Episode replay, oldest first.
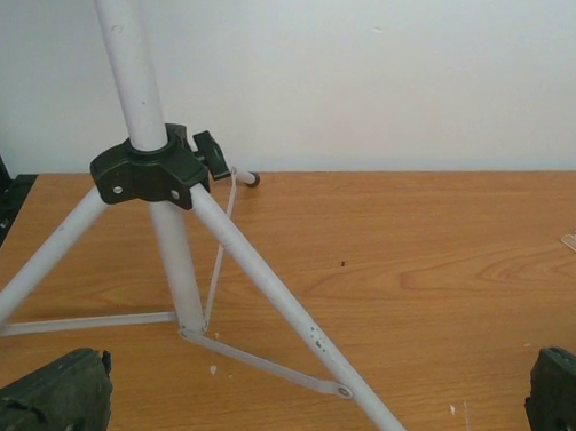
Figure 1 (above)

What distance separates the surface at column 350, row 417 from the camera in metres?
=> 0.363m
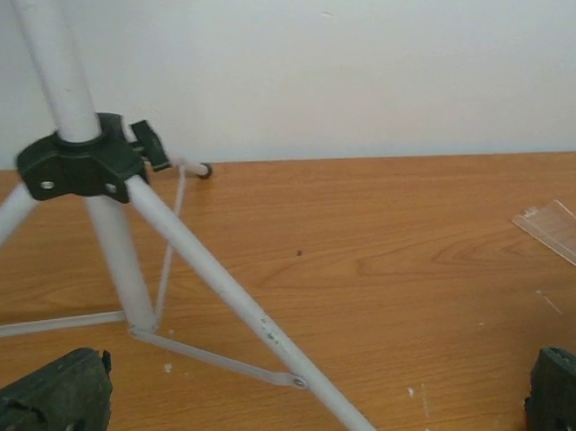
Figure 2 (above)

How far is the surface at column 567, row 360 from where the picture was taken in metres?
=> 0.080m
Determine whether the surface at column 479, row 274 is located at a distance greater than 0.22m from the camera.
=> Yes
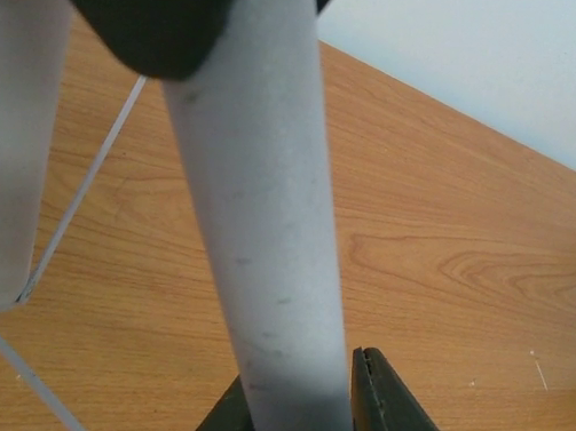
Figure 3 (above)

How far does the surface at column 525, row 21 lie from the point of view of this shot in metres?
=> 0.389m
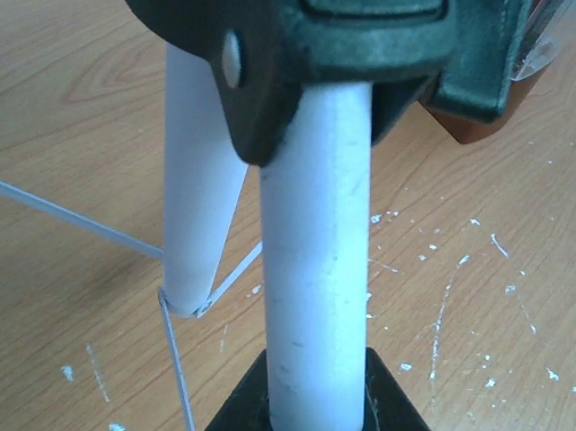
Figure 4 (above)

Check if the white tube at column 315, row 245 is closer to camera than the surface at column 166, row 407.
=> Yes
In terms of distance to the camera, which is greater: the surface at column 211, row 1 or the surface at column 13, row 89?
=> The surface at column 13, row 89
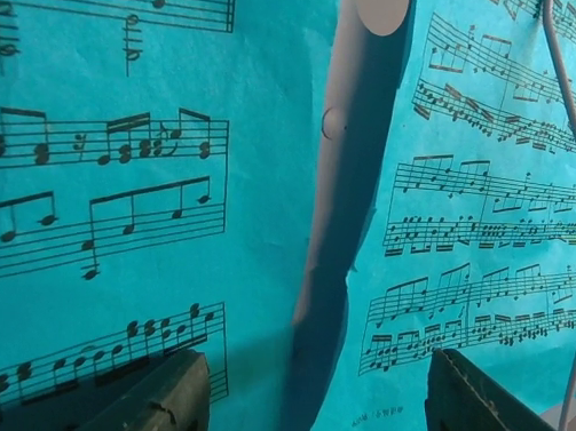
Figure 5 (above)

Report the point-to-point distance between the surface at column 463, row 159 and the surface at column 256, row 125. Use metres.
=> 0.076m
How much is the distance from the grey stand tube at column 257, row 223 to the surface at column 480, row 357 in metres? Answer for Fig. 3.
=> 0.350m
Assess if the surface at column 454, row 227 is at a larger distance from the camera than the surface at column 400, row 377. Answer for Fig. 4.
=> Yes
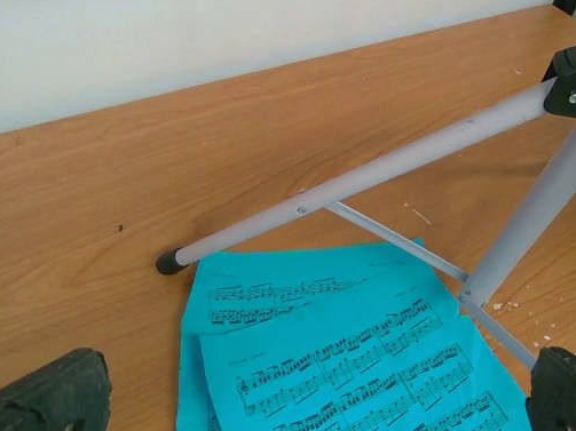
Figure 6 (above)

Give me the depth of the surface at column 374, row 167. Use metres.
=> 0.236m
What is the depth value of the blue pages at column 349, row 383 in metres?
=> 0.322m
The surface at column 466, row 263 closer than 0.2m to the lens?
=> No
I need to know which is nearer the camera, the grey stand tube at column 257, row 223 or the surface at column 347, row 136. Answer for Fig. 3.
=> The grey stand tube at column 257, row 223
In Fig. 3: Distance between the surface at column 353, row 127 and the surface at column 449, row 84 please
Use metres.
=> 0.161m
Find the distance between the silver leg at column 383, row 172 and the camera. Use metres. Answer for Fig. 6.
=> 0.234m
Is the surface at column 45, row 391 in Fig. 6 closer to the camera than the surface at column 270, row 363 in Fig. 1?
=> Yes
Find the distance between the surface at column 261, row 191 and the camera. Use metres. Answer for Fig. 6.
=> 0.435m
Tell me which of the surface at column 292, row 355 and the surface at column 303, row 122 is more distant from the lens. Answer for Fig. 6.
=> The surface at column 303, row 122
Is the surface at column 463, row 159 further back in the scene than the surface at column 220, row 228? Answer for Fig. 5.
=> Yes
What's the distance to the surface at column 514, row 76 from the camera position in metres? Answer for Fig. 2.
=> 0.593m
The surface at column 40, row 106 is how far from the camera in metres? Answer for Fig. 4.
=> 0.280m
